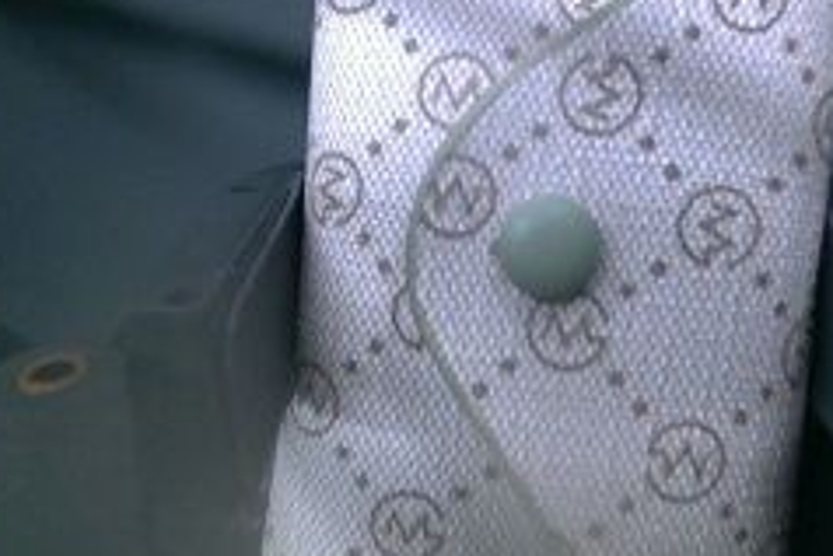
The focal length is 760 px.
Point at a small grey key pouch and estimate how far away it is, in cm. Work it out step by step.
Location: (568, 239)
Edge pixels: (306, 196), (818, 244)
Span in pixels = sqrt((818 - 306)^2 + (244 - 196)^2) = 514 px
Real span ≈ 4.9 cm
Depth = focal length * real span / span in pixels = 760 * 4.9 / 514 = 7.2 cm
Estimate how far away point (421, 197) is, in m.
0.07
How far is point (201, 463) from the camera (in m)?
0.07
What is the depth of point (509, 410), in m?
0.07
